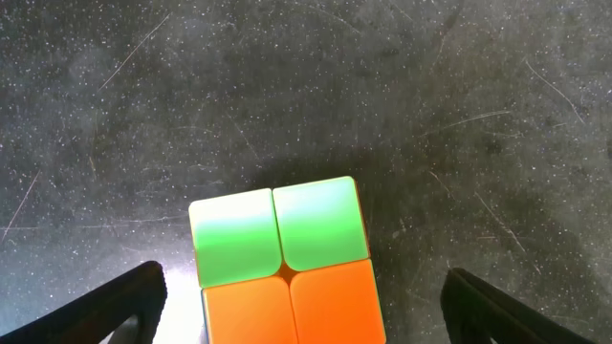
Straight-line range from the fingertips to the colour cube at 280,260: 0.012 metres.
